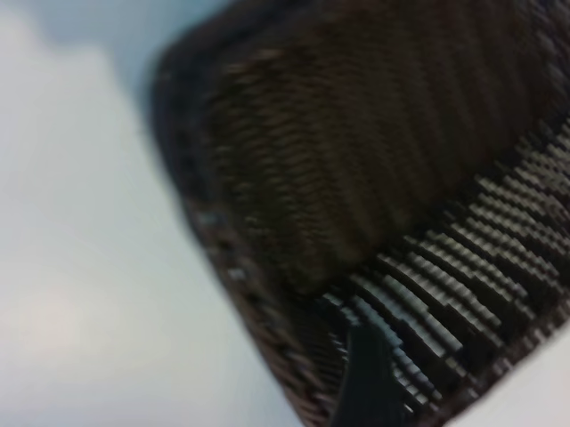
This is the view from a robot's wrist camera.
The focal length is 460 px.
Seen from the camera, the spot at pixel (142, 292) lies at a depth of 0.288 m.
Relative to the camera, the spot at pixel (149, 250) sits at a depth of 0.285 m.
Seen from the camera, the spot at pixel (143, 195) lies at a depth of 0.277 m.
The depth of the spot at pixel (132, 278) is 0.285 m.
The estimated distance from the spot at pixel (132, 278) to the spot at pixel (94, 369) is 0.061 m.
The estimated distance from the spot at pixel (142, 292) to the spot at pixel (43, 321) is 0.056 m.
